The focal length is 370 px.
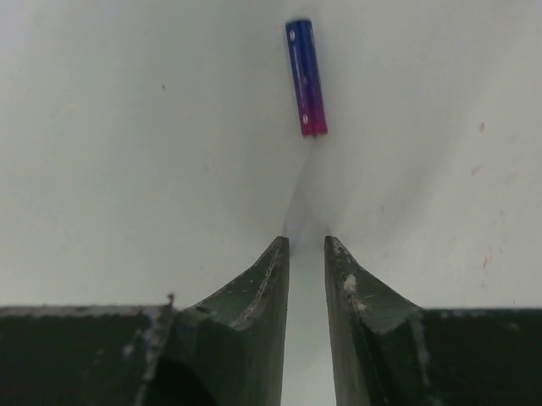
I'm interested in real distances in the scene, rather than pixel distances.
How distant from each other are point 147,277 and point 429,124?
13.2 cm

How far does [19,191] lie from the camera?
0.158 metres

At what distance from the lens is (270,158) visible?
14.8 centimetres

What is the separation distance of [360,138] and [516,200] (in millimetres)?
70

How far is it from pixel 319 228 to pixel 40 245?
0.380 feet

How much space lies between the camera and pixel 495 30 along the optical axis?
0.135 metres

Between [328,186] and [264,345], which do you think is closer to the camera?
[264,345]

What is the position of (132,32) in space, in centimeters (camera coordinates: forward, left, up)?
(14.7, 5.3, 6.6)

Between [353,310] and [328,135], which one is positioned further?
[328,135]

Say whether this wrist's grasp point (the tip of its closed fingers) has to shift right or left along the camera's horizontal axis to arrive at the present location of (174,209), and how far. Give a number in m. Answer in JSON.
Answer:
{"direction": "left", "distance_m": 0.054}

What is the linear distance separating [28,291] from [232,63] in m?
0.128

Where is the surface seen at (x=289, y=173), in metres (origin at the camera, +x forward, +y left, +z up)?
(0.148, -0.008, 0.012)

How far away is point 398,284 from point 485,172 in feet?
0.193

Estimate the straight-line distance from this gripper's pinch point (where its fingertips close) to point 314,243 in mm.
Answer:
4

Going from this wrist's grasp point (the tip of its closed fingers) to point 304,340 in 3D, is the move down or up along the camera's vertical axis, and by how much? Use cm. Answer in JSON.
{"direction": "down", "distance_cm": 4.1}

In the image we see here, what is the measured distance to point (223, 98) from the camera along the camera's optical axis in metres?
0.147

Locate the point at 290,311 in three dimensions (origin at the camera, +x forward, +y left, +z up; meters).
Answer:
(0.154, -0.008, -0.046)

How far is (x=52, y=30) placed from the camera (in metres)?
0.149

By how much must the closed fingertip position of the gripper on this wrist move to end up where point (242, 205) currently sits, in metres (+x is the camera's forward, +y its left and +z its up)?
(0.002, 0.026, 0.017)

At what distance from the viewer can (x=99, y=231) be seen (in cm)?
15.7

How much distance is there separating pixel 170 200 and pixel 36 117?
6.2 centimetres

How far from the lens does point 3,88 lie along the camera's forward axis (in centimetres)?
15.4

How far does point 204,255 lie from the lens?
154mm

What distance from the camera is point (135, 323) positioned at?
35 mm

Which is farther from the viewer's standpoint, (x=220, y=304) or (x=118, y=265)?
(x=118, y=265)
